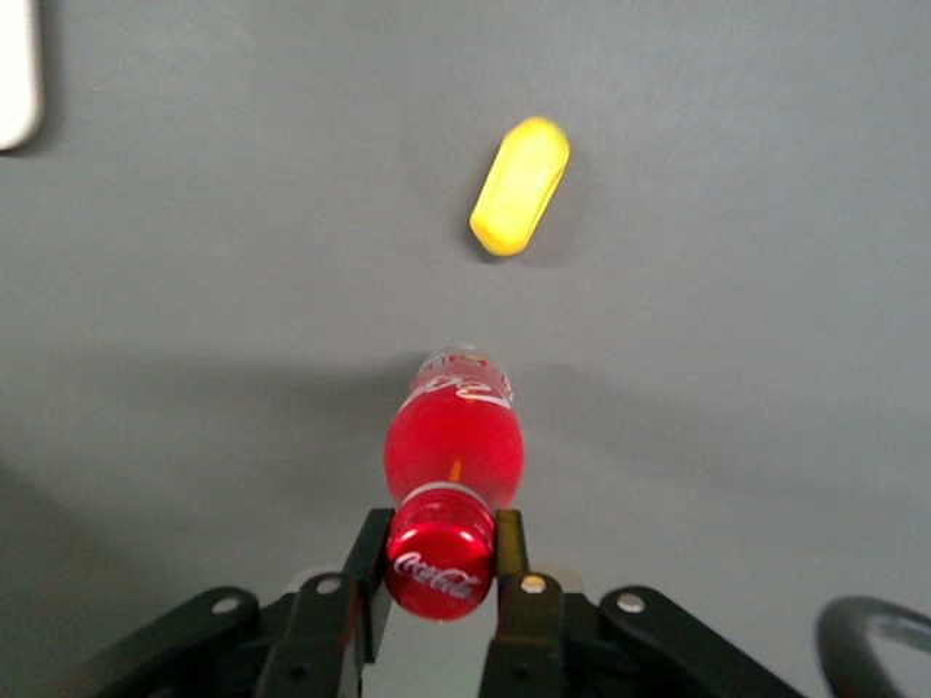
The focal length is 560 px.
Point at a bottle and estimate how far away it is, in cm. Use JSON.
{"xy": [454, 444], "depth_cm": 17.6}
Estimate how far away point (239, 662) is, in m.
0.082
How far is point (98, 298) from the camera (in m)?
0.385
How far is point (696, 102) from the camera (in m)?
0.353
